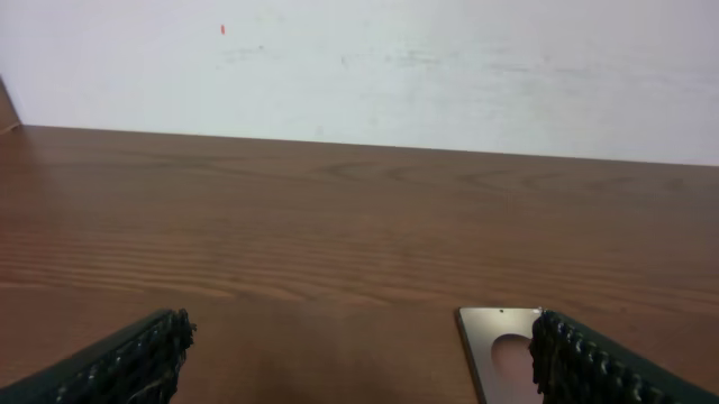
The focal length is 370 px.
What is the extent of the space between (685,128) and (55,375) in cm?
81.0

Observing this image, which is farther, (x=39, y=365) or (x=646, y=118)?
(x=646, y=118)

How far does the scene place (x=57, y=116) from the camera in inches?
23.27

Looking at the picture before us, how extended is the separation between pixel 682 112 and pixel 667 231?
0.860 ft

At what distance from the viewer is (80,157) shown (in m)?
0.51

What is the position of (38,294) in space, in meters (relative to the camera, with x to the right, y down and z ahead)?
(-0.272, 0.077, 0.303)

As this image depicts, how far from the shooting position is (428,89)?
22.06 inches

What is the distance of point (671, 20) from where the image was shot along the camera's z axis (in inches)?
20.31

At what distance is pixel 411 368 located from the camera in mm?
270

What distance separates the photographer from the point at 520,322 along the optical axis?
30.4 centimetres

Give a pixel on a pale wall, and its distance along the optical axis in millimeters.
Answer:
(360, 67), 547 millimeters

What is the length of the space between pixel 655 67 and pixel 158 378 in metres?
0.72

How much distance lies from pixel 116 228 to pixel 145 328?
0.37m

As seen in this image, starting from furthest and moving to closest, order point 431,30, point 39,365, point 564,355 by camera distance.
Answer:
1. point 431,30
2. point 39,365
3. point 564,355

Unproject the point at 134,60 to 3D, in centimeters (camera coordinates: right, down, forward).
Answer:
(-34.6, -21.6, 54.7)

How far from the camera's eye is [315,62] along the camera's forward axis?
545mm

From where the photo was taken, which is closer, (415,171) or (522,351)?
(522,351)

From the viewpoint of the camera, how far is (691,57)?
54.3 cm
